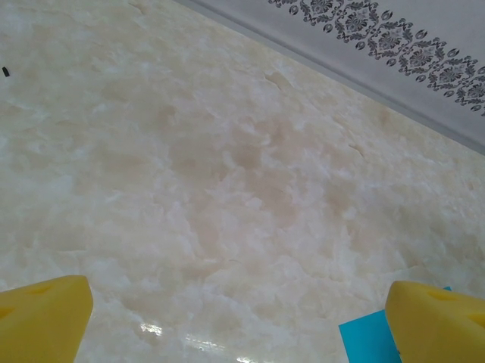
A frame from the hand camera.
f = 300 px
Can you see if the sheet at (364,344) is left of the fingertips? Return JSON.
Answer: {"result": false}
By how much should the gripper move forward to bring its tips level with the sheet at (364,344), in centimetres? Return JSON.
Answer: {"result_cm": 14.9}
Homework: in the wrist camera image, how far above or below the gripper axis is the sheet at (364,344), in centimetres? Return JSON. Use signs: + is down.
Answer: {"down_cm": 23.3}
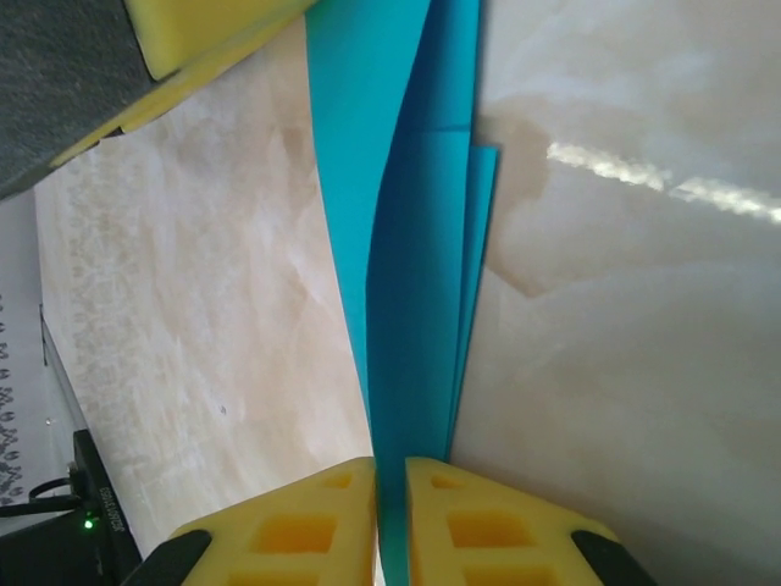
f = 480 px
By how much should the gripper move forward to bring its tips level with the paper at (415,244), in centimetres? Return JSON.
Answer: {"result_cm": 1.2}
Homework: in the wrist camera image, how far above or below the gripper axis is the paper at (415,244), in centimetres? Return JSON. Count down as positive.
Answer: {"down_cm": -4.4}
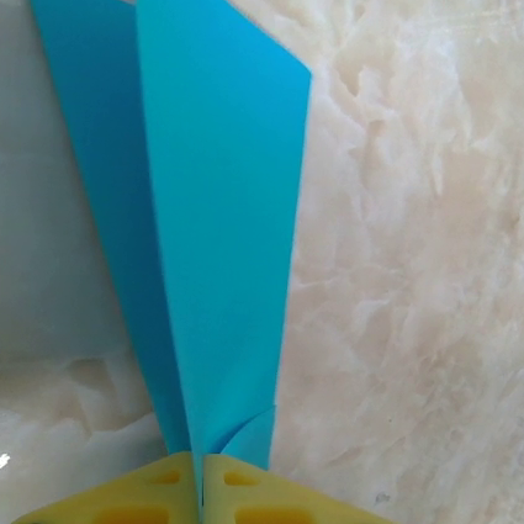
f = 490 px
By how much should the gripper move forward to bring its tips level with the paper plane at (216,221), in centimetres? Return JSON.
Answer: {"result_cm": 5.5}
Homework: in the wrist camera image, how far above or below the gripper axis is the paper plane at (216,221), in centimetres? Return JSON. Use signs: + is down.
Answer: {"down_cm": -3.4}
